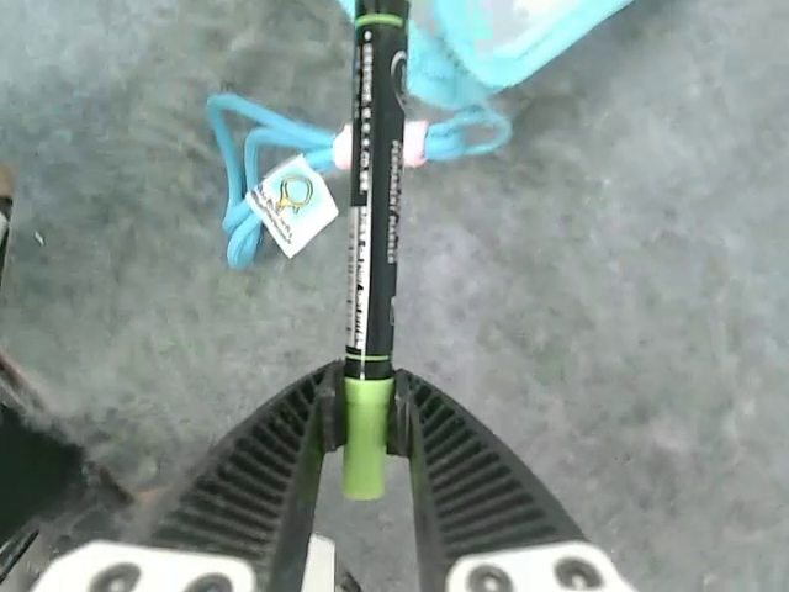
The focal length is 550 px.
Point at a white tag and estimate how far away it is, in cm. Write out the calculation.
Location: (294, 204)
Opposite edges: (270, 171), (317, 234)
Apparent size = sqrt((317 - 270)**2 + (234 - 171)**2) = 79 px
Physical size ~ 3.3 cm
Depth = focal length * physical size / apparent size = 550 * 3.3 / 79 = 23.0 cm
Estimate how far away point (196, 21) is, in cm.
23.3
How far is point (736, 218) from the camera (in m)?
0.274
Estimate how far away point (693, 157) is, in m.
0.268
